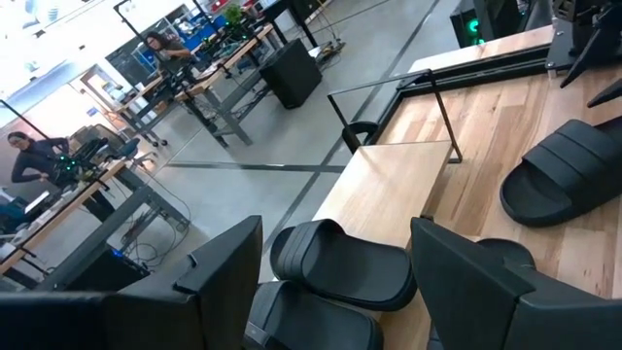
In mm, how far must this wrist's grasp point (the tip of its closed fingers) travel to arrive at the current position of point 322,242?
354

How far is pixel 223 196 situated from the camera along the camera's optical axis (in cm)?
314.4

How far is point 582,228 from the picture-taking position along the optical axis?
36.6 centimetres

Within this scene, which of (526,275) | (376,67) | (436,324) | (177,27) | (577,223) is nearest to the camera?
(526,275)

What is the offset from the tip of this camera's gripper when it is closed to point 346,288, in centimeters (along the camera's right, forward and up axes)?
(3.2, 28.5, -12.0)

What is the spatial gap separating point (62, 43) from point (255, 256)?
17.510 ft

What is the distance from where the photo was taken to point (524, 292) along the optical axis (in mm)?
60

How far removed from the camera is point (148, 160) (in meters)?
4.906

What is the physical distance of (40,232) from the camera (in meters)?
2.313

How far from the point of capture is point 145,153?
16.361 ft

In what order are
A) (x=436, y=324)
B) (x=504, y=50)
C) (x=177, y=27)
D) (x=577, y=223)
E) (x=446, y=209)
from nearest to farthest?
(x=436, y=324) → (x=577, y=223) → (x=446, y=209) → (x=504, y=50) → (x=177, y=27)

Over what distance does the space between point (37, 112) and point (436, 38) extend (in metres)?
4.714

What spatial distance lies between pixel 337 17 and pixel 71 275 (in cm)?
514.1

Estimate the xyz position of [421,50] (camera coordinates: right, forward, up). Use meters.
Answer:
(1.070, 3.095, 1.259)

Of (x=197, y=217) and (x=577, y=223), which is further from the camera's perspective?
(x=197, y=217)

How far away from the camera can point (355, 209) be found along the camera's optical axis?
53.7 cm

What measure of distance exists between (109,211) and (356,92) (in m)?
2.585

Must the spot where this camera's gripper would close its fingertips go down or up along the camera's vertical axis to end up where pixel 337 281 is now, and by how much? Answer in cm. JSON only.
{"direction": "down", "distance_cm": 11.6}

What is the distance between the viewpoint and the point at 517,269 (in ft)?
0.228

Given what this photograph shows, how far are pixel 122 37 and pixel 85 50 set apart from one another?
0.509 meters

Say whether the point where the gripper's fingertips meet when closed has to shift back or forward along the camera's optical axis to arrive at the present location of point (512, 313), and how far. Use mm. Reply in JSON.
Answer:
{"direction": "back", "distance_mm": 50}

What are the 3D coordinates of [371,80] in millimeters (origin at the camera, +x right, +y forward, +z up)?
(603, 3234, 1000)

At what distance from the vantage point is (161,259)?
112.64 inches

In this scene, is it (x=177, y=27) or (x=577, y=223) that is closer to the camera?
(x=577, y=223)

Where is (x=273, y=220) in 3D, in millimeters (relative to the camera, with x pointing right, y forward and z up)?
(-298, 2381, -322)

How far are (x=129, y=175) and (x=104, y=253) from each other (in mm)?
756

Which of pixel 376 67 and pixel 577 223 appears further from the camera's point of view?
pixel 376 67
